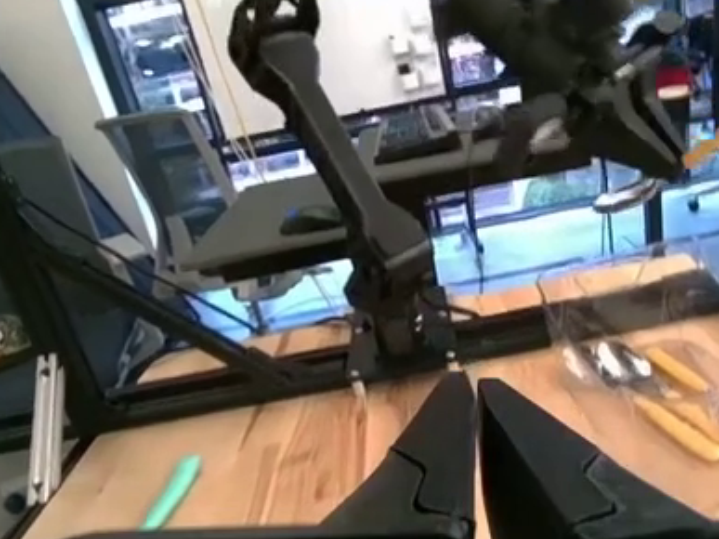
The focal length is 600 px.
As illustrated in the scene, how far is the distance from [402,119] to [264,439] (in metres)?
0.899

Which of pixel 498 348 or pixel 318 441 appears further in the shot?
pixel 498 348

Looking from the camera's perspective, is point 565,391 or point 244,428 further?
point 244,428

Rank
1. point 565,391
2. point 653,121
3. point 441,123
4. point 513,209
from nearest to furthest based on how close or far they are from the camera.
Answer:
point 653,121 < point 565,391 < point 441,123 < point 513,209

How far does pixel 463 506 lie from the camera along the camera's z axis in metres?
0.059

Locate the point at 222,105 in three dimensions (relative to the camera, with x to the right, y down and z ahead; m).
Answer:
(-0.712, -0.867, 3.319)

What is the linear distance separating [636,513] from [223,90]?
346.2 cm

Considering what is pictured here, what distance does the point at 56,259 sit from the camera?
0.645m

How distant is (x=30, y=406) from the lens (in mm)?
772

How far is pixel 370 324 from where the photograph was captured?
29.29 inches

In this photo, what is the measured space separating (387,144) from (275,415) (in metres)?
0.641

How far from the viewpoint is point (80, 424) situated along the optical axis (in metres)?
0.706

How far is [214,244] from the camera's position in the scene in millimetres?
1171

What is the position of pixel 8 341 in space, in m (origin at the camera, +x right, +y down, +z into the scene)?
(-0.994, 0.207, 1.827)

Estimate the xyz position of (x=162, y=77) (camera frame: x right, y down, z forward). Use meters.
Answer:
(-1.092, -1.079, 3.573)

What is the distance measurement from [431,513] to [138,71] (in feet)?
12.797

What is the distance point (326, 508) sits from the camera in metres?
0.500

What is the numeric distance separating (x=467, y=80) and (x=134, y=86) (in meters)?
1.887

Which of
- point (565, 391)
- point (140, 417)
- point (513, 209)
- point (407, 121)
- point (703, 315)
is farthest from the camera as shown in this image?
point (513, 209)

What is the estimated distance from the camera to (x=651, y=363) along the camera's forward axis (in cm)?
55.8

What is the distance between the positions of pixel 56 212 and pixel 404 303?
162.1 centimetres

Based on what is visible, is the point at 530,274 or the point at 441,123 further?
the point at 530,274

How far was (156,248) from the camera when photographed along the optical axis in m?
2.317
